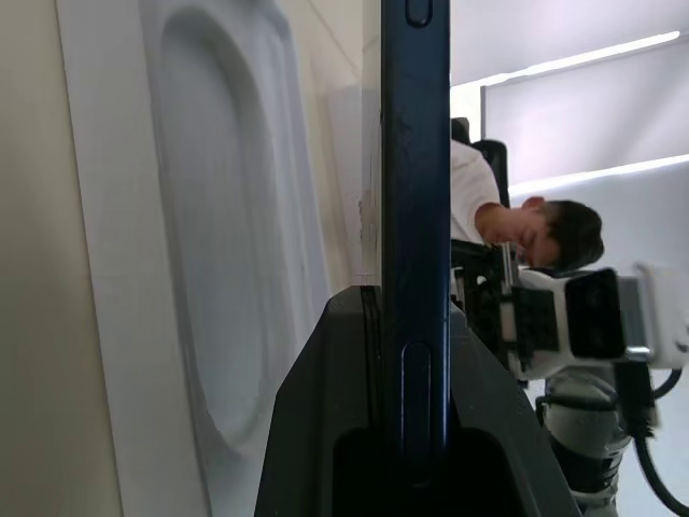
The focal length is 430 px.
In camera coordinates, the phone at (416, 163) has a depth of 59 mm.
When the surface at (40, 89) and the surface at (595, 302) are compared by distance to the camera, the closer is the surface at (40, 89).
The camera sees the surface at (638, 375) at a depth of 205 mm.
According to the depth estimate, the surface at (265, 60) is 212 mm from the camera.
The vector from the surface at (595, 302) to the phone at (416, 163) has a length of 185 mm.
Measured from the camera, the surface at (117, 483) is 105 mm away.
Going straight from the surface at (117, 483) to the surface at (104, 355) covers 32 mm.
